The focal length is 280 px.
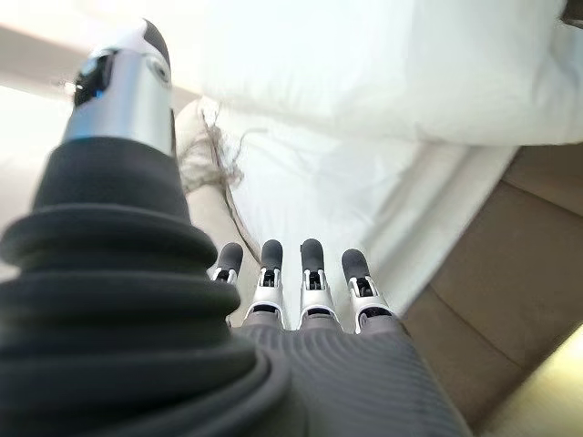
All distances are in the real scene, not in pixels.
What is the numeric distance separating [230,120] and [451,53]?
83.5 centimetres

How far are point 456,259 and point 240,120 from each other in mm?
738

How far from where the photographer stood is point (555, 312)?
366 millimetres

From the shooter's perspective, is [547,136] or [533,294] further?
[533,294]

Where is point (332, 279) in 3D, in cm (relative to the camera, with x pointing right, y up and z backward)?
(9.9, -12.7, -47.3)

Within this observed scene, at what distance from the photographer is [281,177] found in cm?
65.3

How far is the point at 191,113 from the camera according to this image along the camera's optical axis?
5.215ft

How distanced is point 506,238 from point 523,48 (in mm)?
276

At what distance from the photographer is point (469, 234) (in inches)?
17.84

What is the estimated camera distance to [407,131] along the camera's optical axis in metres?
0.382

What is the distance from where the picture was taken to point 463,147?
0.403m

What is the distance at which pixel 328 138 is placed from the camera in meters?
0.535

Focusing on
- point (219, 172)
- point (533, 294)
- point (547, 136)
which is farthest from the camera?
point (219, 172)

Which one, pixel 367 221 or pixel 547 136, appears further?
pixel 367 221

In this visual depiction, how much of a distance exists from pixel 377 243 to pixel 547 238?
0.207 metres

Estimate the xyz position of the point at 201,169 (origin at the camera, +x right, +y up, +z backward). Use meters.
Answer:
(-0.253, 0.116, -1.015)

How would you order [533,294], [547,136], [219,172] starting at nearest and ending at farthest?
[547,136], [533,294], [219,172]

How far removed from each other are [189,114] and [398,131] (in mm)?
1432

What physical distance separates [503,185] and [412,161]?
152 millimetres

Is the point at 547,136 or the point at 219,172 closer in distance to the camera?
the point at 547,136

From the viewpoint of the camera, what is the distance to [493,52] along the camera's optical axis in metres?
0.261

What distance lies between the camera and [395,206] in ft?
1.395

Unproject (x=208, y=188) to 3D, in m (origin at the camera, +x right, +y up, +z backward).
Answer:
(-0.220, 0.046, -0.966)
